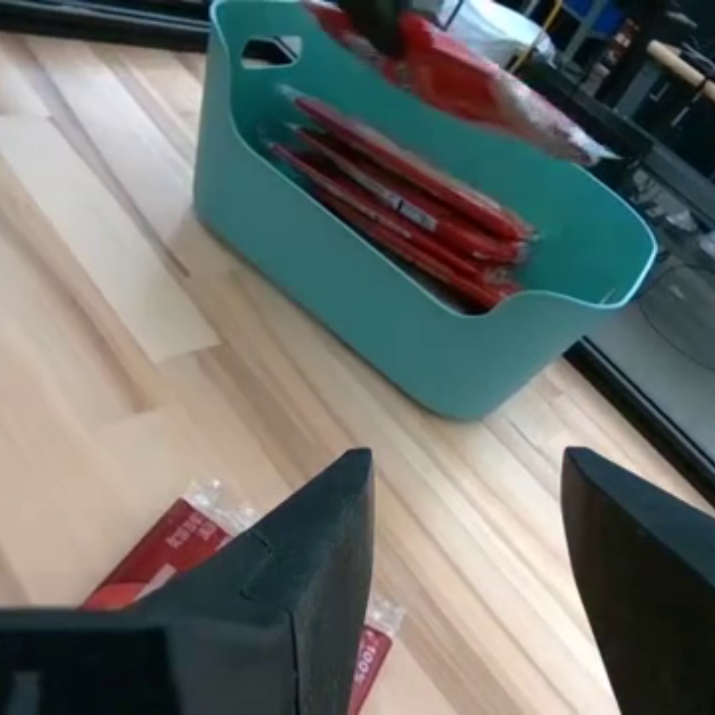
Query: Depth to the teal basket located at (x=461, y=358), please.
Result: Roughly 34.6 centimeters from the viewpoint.
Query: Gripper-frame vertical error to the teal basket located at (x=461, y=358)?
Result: Move 6.5 centimeters down.
